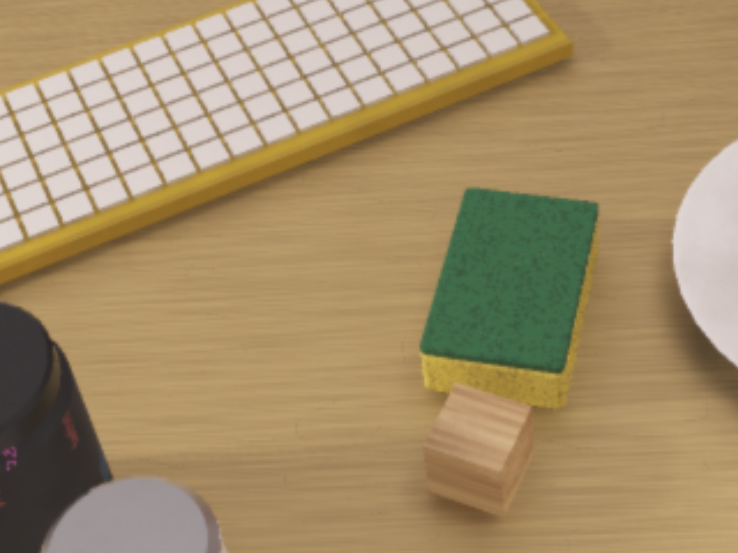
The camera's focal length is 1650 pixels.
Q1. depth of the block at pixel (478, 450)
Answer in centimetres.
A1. Approximately 70.6 centimeters.

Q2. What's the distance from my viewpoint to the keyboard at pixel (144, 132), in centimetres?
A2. Looks like 88.1 centimeters.

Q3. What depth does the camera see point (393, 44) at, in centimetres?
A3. Roughly 90.6 centimeters from the viewpoint.

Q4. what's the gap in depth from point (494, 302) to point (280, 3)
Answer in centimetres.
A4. Close to 17.9 centimeters.

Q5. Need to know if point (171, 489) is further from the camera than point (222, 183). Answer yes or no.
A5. No.

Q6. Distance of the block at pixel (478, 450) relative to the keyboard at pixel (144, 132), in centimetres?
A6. That's roughly 28.5 centimeters.

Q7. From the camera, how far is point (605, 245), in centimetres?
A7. 81.9 centimeters, roughly.

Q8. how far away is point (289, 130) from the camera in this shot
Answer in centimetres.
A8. Approximately 87.1 centimeters.

